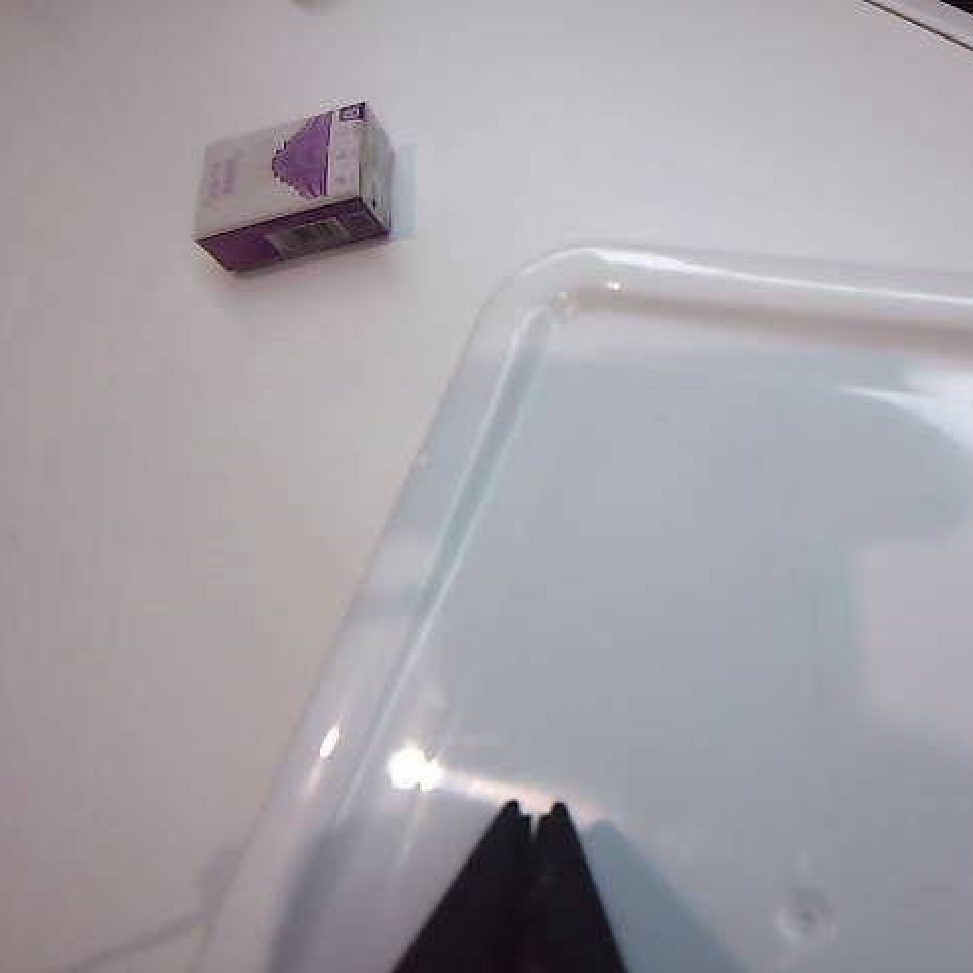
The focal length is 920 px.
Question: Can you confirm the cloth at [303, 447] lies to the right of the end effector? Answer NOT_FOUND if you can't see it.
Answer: NOT_FOUND

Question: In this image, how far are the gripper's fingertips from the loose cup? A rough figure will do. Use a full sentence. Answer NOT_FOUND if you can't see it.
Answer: NOT_FOUND

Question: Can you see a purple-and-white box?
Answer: Yes

